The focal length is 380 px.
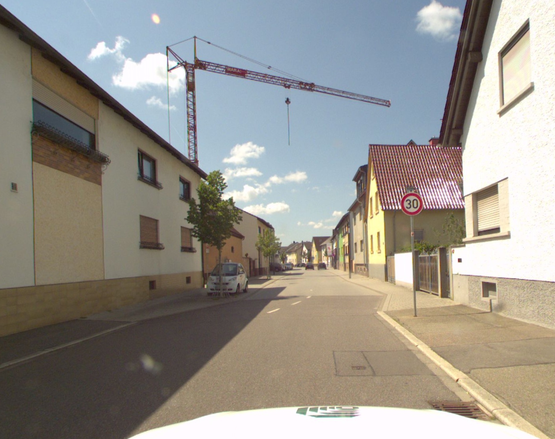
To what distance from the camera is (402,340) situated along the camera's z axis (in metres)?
6.91

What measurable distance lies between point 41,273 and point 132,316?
9.16 feet

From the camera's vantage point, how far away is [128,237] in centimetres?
1551

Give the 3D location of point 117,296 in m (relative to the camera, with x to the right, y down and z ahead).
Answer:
(-5.55, 2.75, 14.19)

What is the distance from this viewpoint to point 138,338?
8491 mm

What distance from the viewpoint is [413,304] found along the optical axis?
11.6 meters

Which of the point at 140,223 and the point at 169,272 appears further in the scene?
the point at 169,272

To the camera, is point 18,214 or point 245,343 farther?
point 18,214

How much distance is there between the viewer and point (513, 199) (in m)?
8.01

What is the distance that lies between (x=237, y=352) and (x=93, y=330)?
531 cm

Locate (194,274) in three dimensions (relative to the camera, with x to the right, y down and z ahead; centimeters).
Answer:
(-472, 327, 2305)

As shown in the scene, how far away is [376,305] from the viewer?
12384 millimetres

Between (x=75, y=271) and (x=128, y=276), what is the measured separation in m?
3.30

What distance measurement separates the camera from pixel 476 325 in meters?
7.48

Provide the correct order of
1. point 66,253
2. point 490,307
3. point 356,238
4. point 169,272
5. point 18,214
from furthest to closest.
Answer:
1. point 356,238
2. point 169,272
3. point 66,253
4. point 18,214
5. point 490,307

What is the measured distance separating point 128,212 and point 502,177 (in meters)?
13.0

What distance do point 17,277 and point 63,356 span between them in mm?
3438

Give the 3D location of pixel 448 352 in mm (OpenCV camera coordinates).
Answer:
(2748, 2087, 5655)

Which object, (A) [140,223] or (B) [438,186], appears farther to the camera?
(B) [438,186]

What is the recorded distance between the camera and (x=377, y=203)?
2859 cm

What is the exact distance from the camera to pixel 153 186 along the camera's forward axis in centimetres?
1804

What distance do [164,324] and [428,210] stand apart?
2043 centimetres

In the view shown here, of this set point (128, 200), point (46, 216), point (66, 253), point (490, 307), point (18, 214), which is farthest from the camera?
point (128, 200)
